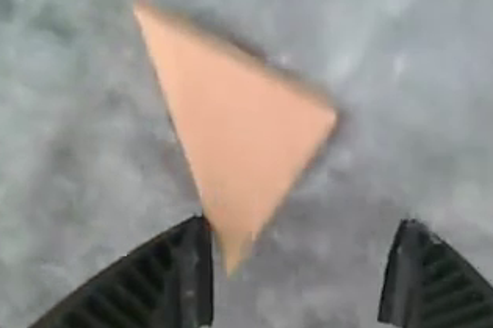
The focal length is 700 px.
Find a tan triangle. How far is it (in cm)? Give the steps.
Location: (238, 122)
Edge pixels: (179, 139), (321, 90)
Size in pixels = √((321 − 179)² + (139 − 90)²) = 150 px
Real size ≈ 2.6 cm
Distance from the camera = focal length × real size / size in pixels = 700 × 2.6 / 150 = 12.1 cm
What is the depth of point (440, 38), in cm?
12.1
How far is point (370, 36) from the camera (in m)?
0.119
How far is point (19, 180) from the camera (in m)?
0.122
